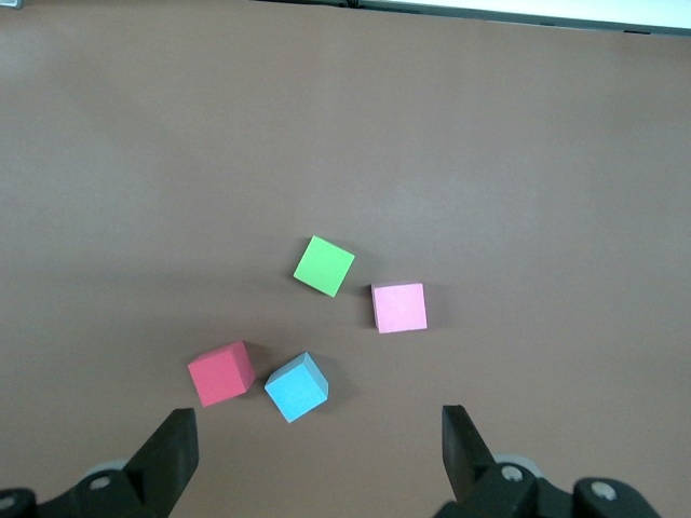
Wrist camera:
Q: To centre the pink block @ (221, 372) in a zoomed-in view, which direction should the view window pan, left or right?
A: left
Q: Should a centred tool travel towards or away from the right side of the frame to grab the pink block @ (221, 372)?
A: away from
